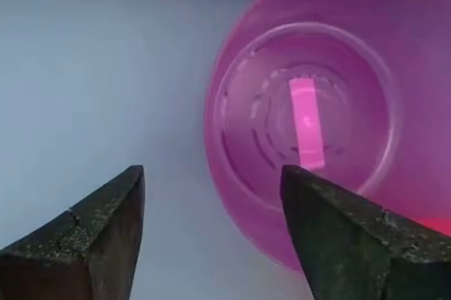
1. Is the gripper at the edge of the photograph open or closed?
The gripper is open.
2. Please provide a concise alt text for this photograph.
A pink rectangular strip rests inside a round purple container, viewed from above between two dark gripper fingers.
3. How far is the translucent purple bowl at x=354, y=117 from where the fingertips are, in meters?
0.105 m
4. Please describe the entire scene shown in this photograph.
The photograph looks down on a plain, pale blue-grey surface with a round purple container on the right side, inside which lies a pink rectangular strip. Two dark, speckled gripper fingers extend into view from the bottom, set apart from each other. A small patch of bright red is visible at the lower right edge.
